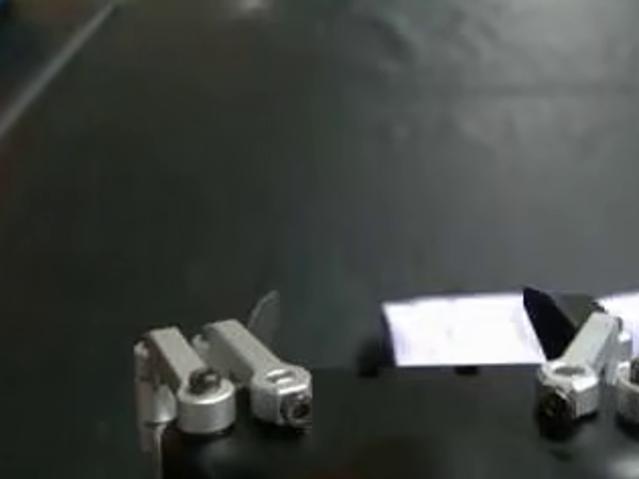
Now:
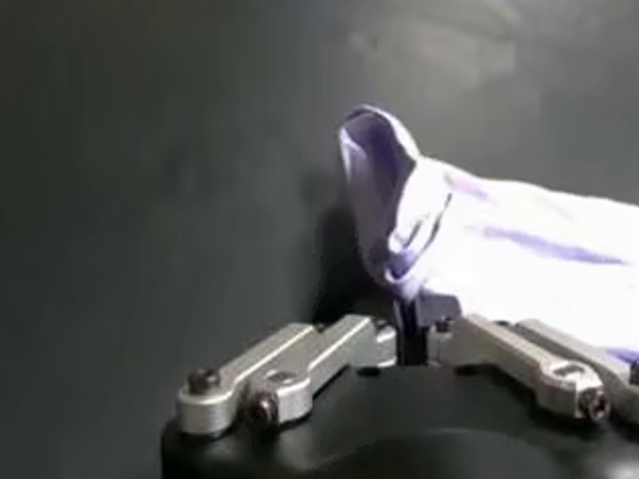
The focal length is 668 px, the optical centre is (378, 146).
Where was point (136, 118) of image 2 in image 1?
[225, 253]
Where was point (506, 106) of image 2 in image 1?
[548, 159]
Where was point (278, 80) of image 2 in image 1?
[338, 187]
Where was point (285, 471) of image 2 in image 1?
on the gripper
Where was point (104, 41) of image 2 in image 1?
[190, 191]
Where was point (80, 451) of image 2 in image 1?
out of view
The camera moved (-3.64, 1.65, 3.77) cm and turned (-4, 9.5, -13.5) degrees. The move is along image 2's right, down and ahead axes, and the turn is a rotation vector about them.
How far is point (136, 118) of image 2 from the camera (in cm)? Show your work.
In image 1: (225, 253)
Lens distortion: small
Without the rotation = (225, 253) rotated by (4, -9.5, 13.5) degrees = (88, 157)
Disparity in x = 88 − 136 = -48 px
Pixels from centre = 88 − 378 = -290 px
Depth = (focal length × move right − pixels from centre × move ahead) / disparity = (668 × (-3.64) − (-290) × 3.77) / (-48) = (-2431.52 − (-1093.3)) / (-48) = -1338.22 / (-48) = 27.9 cm
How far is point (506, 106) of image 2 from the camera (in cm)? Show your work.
In image 1: (548, 159)
Lens distortion: small
Without the rotation = (548, 159) rotated by (4, -9.5, 13.5) degrees = (433, 138)
Disparity in x = 433 − 506 = -73 px
Pixels from centre = 433 − 378 = 55 px
Depth = (focal length × move right − pixels from centre × move ahead) / disparity = (668 × (-3.64) − 55 × 3.77) / (-73) = (-2431.52 − 207.35) / (-73) = -2638.87 / (-73) = 36.1 cm
